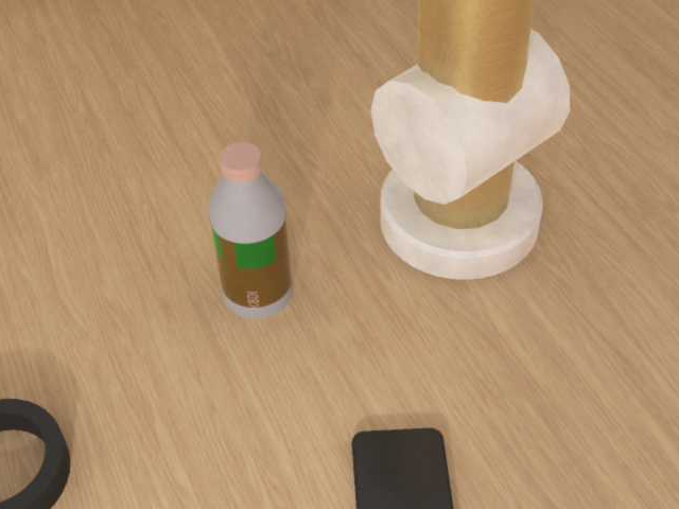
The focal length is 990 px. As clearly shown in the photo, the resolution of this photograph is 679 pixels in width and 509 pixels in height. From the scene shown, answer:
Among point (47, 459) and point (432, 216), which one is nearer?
point (47, 459)

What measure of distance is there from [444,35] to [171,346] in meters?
0.329

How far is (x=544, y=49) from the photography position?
0.773 meters

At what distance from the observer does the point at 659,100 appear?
3.280ft

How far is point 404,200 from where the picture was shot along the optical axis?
865 mm

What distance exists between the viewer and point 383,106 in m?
0.783

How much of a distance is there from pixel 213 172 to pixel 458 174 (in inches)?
11.28

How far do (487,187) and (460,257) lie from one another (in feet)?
0.204

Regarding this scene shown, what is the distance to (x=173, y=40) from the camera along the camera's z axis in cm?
108.6

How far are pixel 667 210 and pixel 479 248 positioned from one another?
0.640ft

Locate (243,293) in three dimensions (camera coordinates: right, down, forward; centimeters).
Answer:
(-7.8, 3.1, 80.3)

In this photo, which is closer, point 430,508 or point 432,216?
point 430,508

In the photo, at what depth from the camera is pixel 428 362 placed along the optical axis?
794 millimetres

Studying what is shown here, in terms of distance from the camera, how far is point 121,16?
3.672ft

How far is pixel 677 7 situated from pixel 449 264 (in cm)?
47.6

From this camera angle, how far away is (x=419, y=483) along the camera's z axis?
28.12 inches

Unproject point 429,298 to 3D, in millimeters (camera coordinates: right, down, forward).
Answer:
(75, 37, 837)

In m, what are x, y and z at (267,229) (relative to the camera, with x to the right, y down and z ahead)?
(-0.054, -0.019, 0.754)

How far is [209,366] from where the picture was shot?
79.5 cm

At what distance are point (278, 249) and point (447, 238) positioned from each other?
5.87 inches
